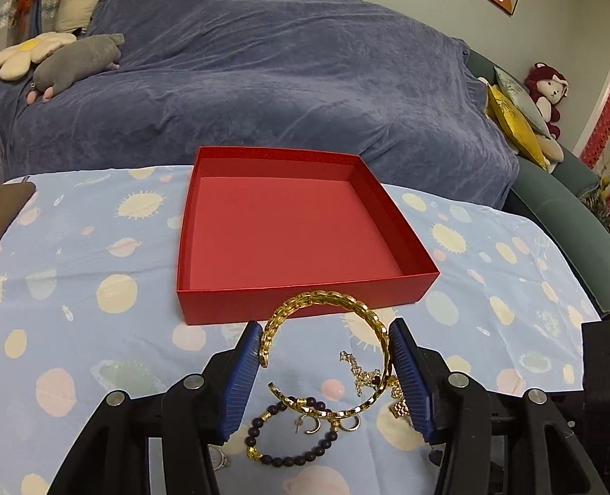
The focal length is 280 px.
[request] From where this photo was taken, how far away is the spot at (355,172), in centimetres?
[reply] 42.1 centimetres
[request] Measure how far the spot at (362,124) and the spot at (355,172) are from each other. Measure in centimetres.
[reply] 48.0 centimetres
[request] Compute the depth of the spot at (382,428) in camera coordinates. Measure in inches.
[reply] 7.3 inches
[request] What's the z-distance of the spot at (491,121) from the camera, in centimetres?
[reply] 109.6 centimetres
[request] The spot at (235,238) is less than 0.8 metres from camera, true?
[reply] yes
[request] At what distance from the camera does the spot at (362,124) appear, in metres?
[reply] 0.806 metres
